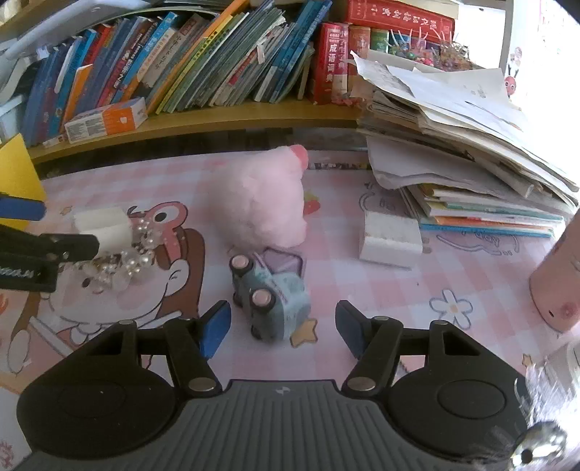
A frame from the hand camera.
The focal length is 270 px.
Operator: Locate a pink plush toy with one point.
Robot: (261, 202)
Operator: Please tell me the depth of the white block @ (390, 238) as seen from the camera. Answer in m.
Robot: 0.204
